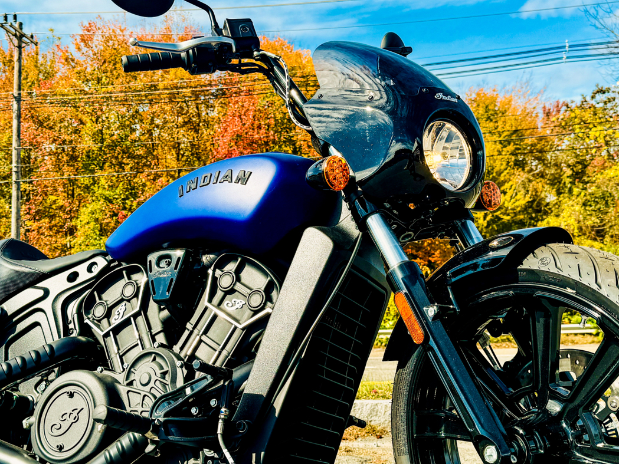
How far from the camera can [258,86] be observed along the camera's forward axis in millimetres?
23523

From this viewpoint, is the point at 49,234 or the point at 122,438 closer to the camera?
the point at 122,438

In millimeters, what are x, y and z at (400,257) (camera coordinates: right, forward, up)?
(271, 2282, -78)

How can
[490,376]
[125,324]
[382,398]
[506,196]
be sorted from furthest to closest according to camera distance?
[506,196] > [382,398] > [125,324] > [490,376]

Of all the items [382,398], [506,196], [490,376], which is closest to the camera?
[490,376]

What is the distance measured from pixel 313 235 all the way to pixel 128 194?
2236 cm

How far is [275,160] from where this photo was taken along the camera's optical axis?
2.58 metres

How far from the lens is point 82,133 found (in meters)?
24.9

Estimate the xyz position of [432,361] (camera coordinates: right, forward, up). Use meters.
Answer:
(0.37, 2.30, -0.39)

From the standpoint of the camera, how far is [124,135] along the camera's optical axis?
960 inches

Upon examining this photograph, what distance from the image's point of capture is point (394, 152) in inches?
91.7

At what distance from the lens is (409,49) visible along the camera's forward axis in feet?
9.65

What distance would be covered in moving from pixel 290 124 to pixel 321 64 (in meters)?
20.1

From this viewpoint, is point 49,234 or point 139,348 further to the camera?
point 49,234

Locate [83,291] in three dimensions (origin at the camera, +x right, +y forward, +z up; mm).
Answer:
(-889, 2921, -234)

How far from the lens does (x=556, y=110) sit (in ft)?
102

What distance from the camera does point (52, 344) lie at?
2701mm

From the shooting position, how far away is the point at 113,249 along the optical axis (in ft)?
9.21

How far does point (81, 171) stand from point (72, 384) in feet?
77.6

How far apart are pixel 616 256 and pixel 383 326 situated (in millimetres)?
19704

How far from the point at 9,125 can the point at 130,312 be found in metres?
27.8

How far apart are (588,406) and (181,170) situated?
22283 mm
